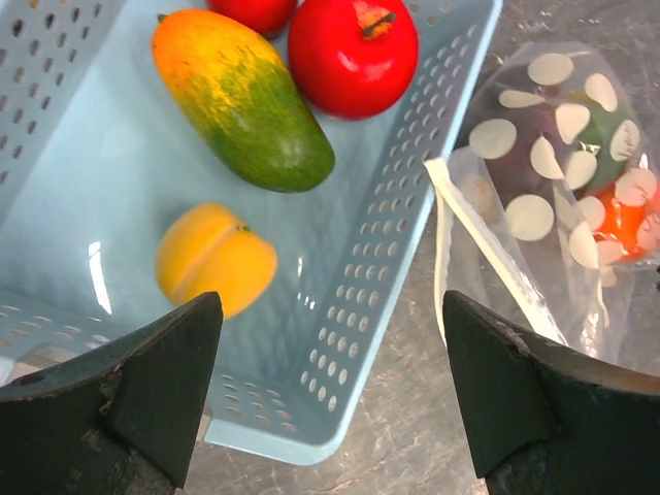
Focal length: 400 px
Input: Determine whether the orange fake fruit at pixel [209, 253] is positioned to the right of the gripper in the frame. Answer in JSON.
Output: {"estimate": false}
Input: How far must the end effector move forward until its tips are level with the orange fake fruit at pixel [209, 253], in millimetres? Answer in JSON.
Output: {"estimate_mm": 47}
